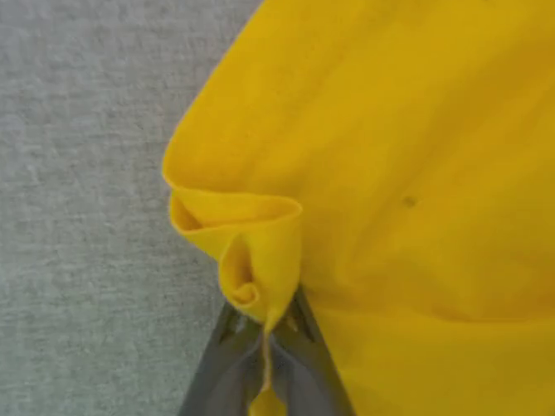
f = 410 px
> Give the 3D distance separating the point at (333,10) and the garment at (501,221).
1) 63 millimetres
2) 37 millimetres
1)
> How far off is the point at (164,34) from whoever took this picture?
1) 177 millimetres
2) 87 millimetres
2)
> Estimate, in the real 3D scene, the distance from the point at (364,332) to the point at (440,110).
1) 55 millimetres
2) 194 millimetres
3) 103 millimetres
1)
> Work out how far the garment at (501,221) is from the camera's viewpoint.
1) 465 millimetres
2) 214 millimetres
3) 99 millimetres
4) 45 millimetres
3)
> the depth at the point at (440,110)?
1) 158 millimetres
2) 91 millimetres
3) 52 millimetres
2)
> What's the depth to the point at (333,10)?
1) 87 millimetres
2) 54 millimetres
1)
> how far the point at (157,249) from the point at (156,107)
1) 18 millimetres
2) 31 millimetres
2)
